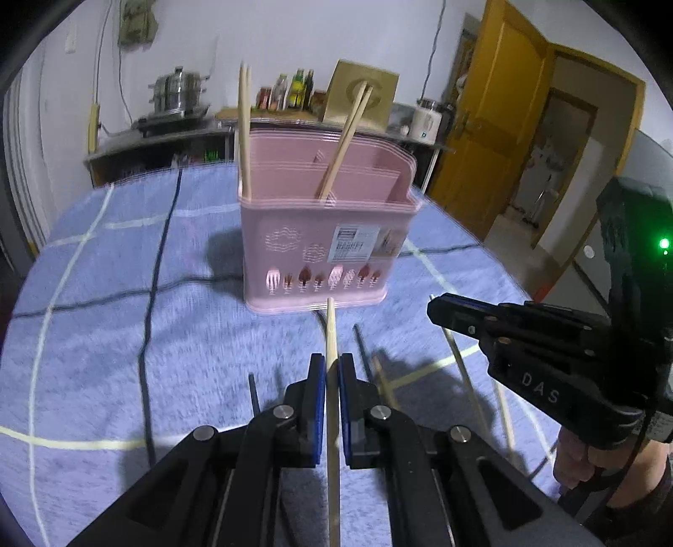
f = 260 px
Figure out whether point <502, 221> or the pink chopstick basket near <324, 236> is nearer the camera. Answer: the pink chopstick basket near <324, 236>
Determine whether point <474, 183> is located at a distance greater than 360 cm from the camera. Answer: no
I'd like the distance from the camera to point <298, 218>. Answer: 18 cm
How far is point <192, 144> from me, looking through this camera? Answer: 87 cm
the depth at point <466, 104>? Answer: 101 cm
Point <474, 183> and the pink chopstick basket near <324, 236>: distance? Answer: 172 cm
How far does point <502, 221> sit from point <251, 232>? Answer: 336 cm
